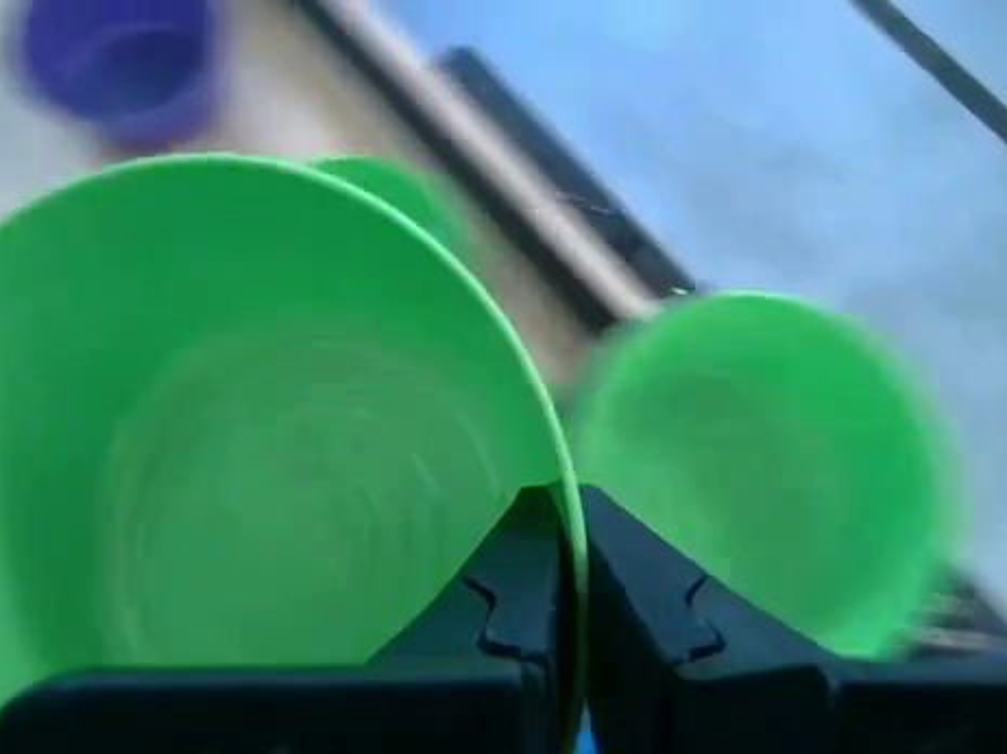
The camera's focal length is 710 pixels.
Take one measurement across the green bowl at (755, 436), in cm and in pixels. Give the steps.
Physical size ≈ 11.7 cm
Opposite edges: (619, 335), (944, 563)
Apparent size = √((944 − 619)² + (563 − 335)²) = 397 px
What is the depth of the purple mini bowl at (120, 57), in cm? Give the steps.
Physical size ≈ 10.8 cm
Opposite edges: (27, 74), (216, 74)
Apparent size = 216 − 27 = 189 px
Distance = focal length × physical size / apparent size = 710 × 10.8 / 189 = 40.6 cm
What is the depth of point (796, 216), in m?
1.388
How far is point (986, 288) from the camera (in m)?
1.371
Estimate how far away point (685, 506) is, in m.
0.241
